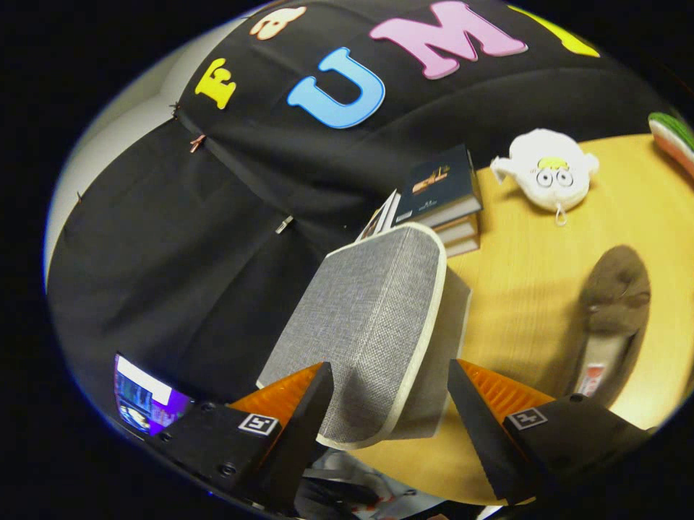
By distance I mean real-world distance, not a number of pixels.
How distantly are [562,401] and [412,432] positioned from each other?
0.218m

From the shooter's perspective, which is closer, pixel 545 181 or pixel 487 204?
pixel 545 181

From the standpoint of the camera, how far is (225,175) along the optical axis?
1.017m

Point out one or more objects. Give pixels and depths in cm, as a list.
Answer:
- wooden counter [538,289]: 24.6 cm
- white plush toy [551,173]: 24.1 cm

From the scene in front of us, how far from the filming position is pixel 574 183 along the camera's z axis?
218 mm

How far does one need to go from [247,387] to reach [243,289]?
0.502m

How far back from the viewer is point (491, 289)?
12.36 inches

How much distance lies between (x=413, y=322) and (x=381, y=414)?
3.71 inches

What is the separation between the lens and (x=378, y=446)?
25.7 centimetres

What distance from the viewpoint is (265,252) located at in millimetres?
1061

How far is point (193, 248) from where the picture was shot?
0.882m

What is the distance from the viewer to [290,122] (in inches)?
28.62

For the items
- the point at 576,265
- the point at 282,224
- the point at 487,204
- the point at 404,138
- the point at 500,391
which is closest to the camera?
the point at 500,391

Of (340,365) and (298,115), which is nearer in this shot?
(340,365)

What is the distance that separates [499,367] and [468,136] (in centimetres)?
69.1

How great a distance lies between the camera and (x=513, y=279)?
0.957ft

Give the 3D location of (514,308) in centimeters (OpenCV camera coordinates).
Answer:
(22.8, 7.6, 26.2)

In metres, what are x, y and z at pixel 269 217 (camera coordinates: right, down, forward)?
(-0.388, -0.240, 1.110)
